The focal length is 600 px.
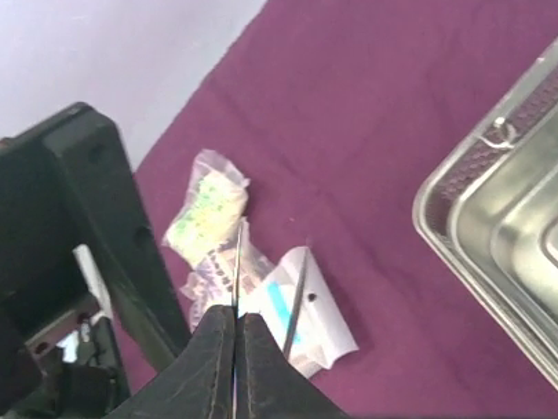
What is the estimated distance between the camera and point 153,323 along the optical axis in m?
0.195

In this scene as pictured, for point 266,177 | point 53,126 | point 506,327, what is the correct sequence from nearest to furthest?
point 53,126 → point 506,327 → point 266,177

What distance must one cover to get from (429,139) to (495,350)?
0.570 ft

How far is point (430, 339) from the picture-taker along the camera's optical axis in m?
0.413

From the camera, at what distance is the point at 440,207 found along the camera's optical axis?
379mm

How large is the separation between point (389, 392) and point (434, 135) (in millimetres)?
198

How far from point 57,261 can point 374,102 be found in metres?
0.377

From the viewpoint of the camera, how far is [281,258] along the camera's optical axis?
53.8 cm

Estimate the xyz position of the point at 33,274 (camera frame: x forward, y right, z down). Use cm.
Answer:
(19.9, -8.4, 2.3)

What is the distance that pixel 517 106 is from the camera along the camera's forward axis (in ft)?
1.169

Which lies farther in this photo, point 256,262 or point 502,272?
point 256,262

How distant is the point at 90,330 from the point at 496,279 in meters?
0.507

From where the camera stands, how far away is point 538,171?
1.284ft

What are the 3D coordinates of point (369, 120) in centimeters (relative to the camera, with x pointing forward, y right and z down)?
(52.4, 7.8, -7.5)

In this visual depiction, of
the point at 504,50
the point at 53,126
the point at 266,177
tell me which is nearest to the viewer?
the point at 53,126

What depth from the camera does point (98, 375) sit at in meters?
0.624

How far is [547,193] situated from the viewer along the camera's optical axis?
15.33 inches

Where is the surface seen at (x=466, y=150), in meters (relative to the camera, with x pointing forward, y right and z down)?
(0.369, 0.112, -0.034)

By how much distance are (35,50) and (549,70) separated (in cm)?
56.6

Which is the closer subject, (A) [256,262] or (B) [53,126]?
(B) [53,126]

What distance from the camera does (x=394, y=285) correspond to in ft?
1.470

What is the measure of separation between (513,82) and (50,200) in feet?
1.180

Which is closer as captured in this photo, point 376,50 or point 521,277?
point 521,277
